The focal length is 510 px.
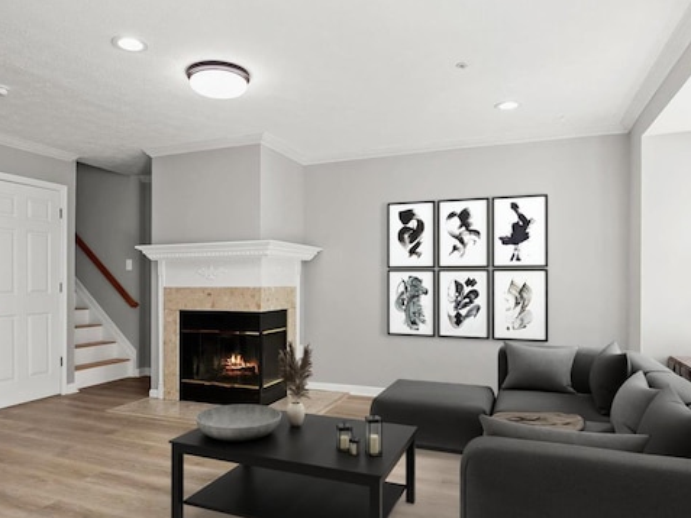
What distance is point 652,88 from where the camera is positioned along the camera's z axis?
3.80 m

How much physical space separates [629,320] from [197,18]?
4230 millimetres

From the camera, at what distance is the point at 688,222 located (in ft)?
13.7

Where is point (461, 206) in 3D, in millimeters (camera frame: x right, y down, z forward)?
(1130, -516, 5175)

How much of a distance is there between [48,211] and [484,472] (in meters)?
5.05

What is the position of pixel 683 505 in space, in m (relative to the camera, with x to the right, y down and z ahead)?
(0.93, 0.68, 1.47)

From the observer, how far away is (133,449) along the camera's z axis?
354 centimetres

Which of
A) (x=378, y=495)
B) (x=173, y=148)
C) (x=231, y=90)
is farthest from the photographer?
(x=173, y=148)

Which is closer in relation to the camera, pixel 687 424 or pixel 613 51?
pixel 687 424

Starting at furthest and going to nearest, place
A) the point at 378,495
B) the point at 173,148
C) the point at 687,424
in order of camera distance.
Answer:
1. the point at 173,148
2. the point at 378,495
3. the point at 687,424

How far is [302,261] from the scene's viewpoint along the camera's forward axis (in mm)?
5708

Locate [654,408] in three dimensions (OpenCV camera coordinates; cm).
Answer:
(121, 59, 210)

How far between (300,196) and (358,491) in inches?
146

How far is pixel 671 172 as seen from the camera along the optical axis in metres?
4.26

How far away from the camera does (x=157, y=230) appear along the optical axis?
5.28 m

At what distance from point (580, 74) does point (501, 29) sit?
0.98 meters

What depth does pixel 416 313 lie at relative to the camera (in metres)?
5.30

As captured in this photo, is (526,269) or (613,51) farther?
(526,269)

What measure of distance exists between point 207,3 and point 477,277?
11.7ft

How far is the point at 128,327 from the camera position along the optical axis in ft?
20.7

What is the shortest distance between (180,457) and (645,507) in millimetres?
1950

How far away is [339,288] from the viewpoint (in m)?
5.63

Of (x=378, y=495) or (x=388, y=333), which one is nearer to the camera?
(x=378, y=495)
